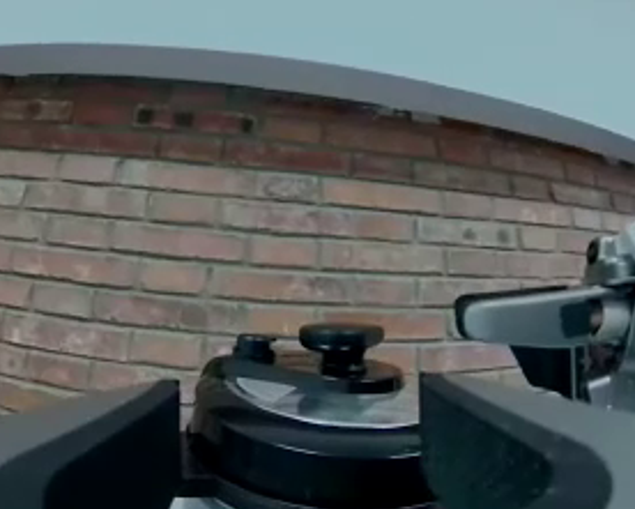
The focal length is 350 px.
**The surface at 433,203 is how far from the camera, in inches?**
25.7 inches

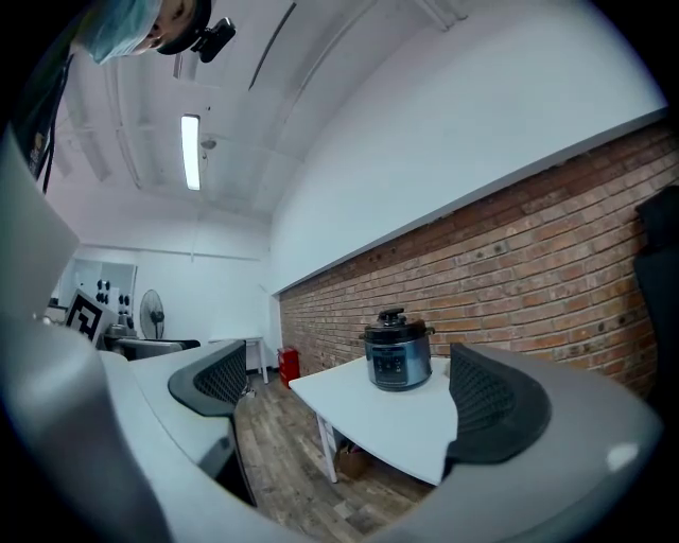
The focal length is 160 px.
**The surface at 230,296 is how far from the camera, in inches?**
97.0 inches

